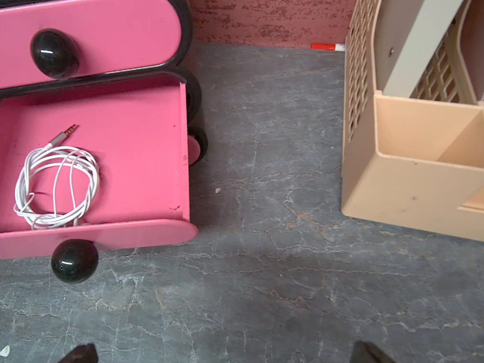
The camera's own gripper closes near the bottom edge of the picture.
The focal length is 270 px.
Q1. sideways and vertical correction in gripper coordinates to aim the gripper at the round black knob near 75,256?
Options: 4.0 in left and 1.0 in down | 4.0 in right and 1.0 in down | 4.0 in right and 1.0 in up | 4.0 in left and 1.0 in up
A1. 4.0 in left and 1.0 in down

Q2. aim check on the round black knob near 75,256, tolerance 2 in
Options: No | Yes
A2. No

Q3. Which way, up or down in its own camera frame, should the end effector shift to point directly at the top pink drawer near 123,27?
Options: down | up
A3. up

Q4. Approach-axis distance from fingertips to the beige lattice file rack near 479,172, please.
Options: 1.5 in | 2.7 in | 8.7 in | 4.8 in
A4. 4.8 in

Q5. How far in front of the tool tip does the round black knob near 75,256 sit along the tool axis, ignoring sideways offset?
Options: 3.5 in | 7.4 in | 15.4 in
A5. 3.5 in

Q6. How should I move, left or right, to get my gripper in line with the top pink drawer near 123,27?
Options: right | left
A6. left

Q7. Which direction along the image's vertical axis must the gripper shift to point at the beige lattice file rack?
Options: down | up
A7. up

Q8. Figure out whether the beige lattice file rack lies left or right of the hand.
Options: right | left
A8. right

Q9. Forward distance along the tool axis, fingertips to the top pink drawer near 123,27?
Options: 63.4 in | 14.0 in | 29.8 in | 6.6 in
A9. 6.6 in

